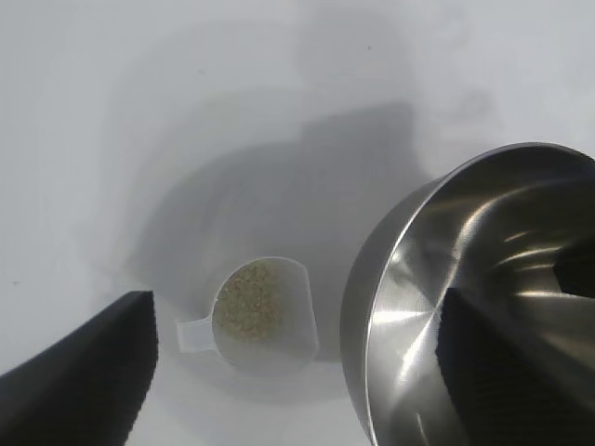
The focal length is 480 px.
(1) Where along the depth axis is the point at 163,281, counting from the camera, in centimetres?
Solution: 33.5cm
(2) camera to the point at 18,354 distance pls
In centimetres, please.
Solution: 30.5cm
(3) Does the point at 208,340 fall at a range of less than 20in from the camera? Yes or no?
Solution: Yes
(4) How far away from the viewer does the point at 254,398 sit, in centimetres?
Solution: 35.5cm
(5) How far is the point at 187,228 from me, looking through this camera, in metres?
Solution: 0.341m
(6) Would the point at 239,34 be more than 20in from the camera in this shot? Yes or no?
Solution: No
